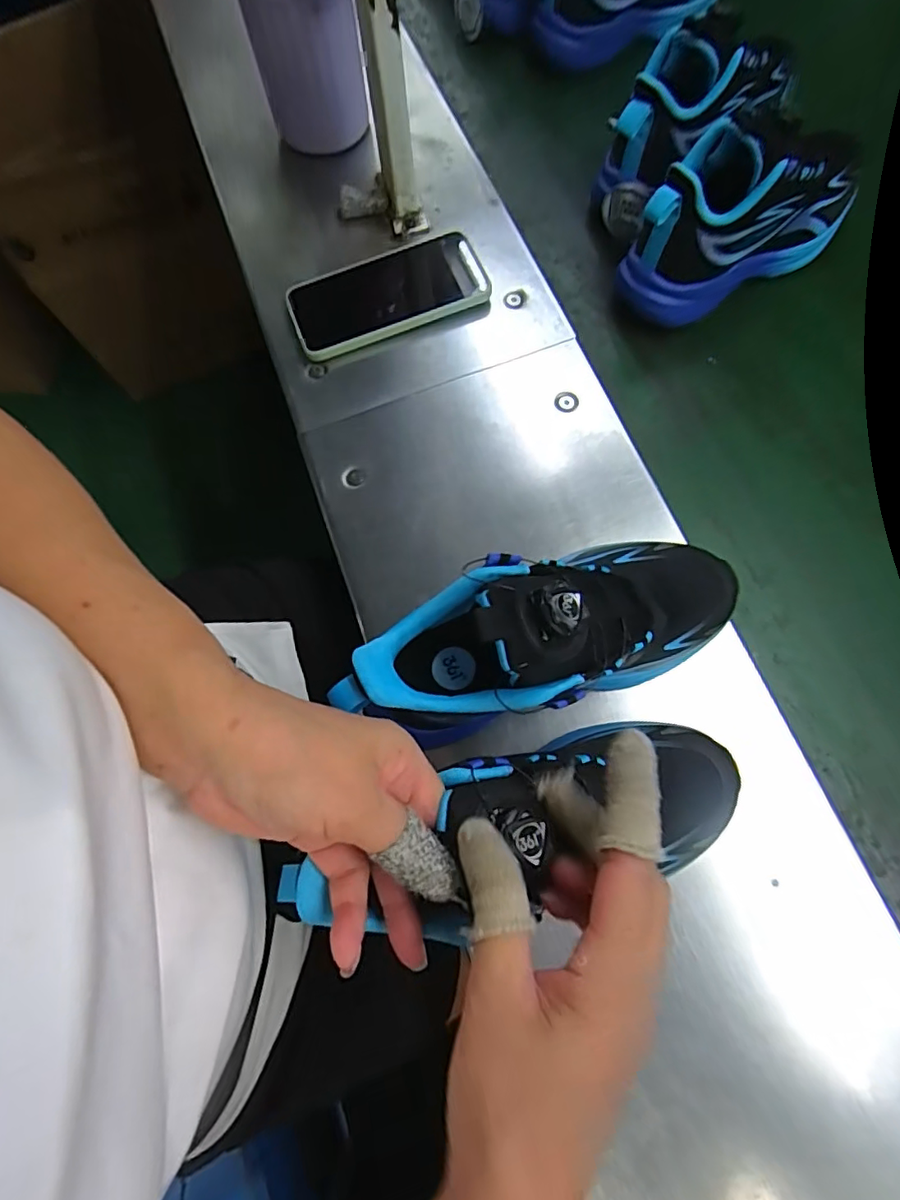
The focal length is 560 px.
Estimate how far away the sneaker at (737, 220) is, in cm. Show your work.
Edge pixels: (644, 320), (834, 131)
Physical size across the view ≈ 20.5 cm
Size in the image = √((834 - 644)² + (320 - 131)²) = 268 px
Distance = focal length · physical size / size in the image = 560 · 20.5 / 268 = 42.8 cm
